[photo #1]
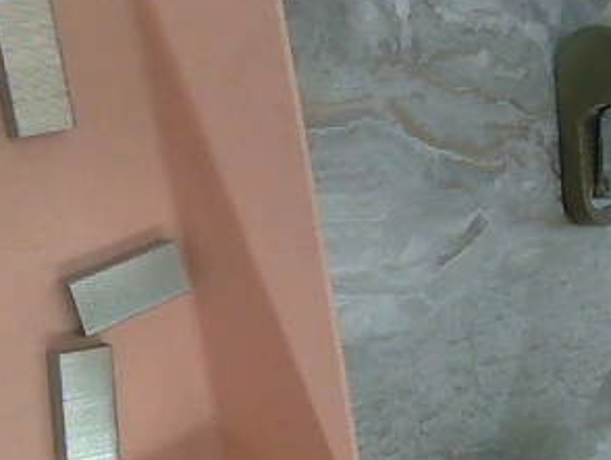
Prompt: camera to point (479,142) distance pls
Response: About 25.3 cm

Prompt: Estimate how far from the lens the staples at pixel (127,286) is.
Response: About 17.8 cm

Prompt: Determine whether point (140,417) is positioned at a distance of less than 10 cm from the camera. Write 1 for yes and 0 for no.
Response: 0

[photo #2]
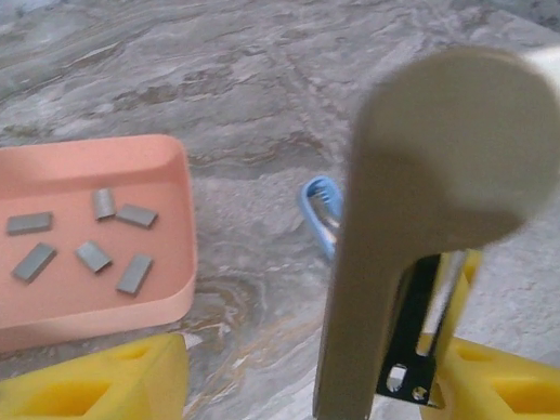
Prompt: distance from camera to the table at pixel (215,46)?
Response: About 45.6 cm

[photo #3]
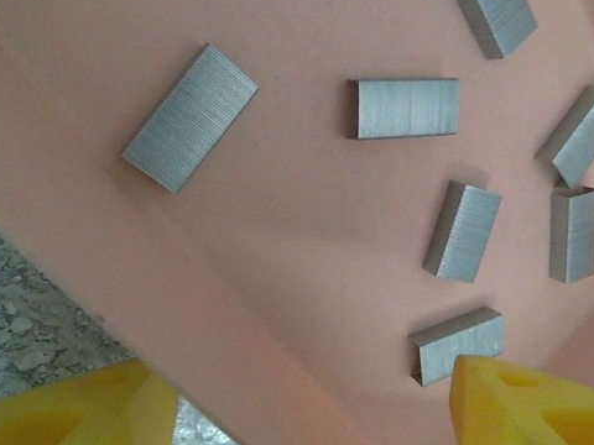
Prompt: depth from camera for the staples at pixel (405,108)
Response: About 10.4 cm

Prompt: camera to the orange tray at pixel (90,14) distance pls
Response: About 8.4 cm

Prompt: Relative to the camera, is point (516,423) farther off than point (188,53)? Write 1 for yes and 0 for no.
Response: 0

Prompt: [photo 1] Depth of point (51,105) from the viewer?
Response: About 16.6 cm

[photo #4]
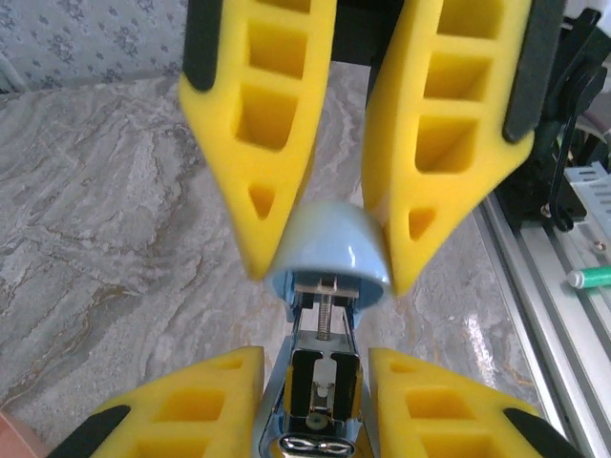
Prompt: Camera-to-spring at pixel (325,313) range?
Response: About 7.8 cm

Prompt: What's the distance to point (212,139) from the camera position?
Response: About 6.6 cm

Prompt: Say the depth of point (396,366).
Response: About 7.9 cm

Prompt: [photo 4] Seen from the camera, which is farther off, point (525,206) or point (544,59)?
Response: Point (525,206)

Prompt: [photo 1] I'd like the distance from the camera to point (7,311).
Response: About 16.5 cm

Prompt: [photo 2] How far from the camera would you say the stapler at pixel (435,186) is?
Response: About 5.0 cm

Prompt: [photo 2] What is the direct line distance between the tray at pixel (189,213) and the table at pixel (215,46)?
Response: About 25.4 cm

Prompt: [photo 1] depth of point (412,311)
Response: About 23.8 cm

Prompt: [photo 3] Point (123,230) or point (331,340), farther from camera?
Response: Point (331,340)

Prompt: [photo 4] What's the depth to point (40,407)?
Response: About 29.3 cm

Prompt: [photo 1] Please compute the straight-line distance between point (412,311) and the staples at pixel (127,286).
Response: About 9.3 cm

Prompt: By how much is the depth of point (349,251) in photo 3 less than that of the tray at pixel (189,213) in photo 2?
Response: 16.2 cm

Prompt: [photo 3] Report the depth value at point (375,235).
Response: About 11.7 cm

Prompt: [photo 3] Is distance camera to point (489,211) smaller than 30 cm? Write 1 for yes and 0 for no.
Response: 1

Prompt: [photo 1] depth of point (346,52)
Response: About 22.0 cm

